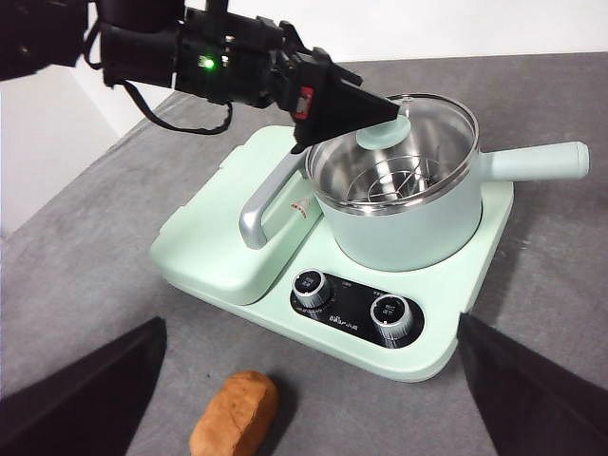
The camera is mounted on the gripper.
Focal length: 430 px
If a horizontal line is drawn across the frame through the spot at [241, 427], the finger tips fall above it.
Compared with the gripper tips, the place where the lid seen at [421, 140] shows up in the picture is higher.
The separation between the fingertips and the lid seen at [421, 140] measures 31 cm.
